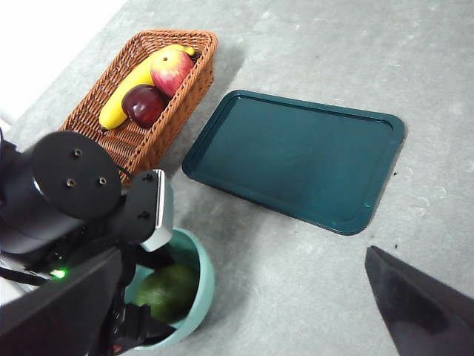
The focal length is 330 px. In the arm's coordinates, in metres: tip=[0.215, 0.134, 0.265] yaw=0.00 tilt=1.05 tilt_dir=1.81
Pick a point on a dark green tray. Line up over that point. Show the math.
Dark green tray: at (296, 156)
Going straight down, the gripper lands: below the image
Error right in the image ≈ -0.017 m
Error up in the image ≈ 0.226 m
Image right, in the arm's axes = (cos(yaw), sin(yaw)) = (cos(0.00), sin(0.00)) = (1.000, 0.000)
Image up, in the arm's axes = (-sin(yaw), cos(yaw)) = (0.000, 1.000)
Move = error right · image right + error up · image up = -0.017 · (1.000, 0.000) + 0.226 · (0.000, 1.000) = (-0.017, 0.226) m
Goal = tip + move = (0.215, 0.134) + (-0.017, 0.226) = (0.198, 0.360) m
Length of the move = √((-0.017)² + 0.226²) = 0.227 m
Lined up already (within 0.02 m)? 0.227 ≥ 0.02, so no
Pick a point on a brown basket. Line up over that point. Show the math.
Brown basket: at (181, 89)
Going straight down, the gripper lands: below the image
Error right in the image ≈ -0.157 m
Error up in the image ≈ 0.335 m
Image right, in the arm's axes = (cos(yaw), sin(yaw)) = (cos(0.00), sin(0.00)) = (1.000, 0.000)
Image up, in the arm's axes = (-sin(yaw), cos(yaw)) = (0.000, 1.000)
Move = error right · image right + error up · image up = -0.157 · (1.000, 0.000) + 0.335 · (0.000, 1.000) = (-0.157, 0.335) m
Goal = tip + move = (0.215, 0.134) + (-0.157, 0.335) = (0.058, 0.469) m
Length of the move = √((-0.157)² + 0.335²) = 0.370 m
Lined up already (within 0.02 m)? 0.370 ≥ 0.02, so no
